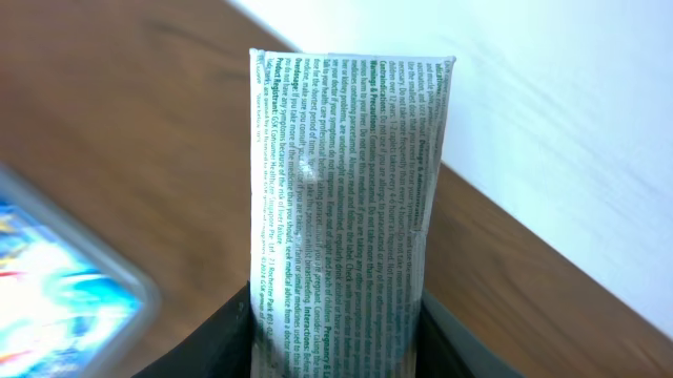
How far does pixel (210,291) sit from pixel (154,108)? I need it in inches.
Around 8 inches
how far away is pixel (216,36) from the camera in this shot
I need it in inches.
Around 16 inches
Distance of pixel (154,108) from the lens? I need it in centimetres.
Around 35 centimetres
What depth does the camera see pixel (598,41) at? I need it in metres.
Around 0.28 metres
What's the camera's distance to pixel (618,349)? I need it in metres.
Around 0.45 metres
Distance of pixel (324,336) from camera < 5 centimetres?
No
